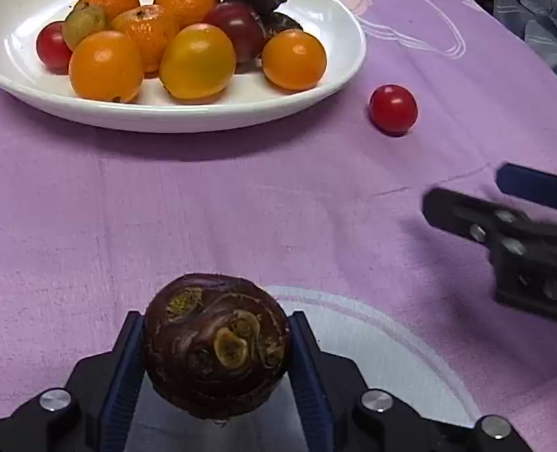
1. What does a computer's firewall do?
It filters network traffic.
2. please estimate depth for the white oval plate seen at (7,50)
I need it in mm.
about 193 mm
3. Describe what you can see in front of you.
A white plate of orange, red and dark round produce sits at the top of a purple cloth with pale patterns. A small red round item lies on the cloth beside the plate, and a dark brown round object is between the black gripper fingers at the bottom. Another black mechanical part reaches in from the right.
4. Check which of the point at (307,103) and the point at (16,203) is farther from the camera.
the point at (307,103)
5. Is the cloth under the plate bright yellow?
No, it's purple.
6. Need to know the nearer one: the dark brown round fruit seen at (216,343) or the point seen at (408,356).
the dark brown round fruit
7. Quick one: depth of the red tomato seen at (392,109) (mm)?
about 231 mm
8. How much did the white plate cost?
I can't tell that from the photo.
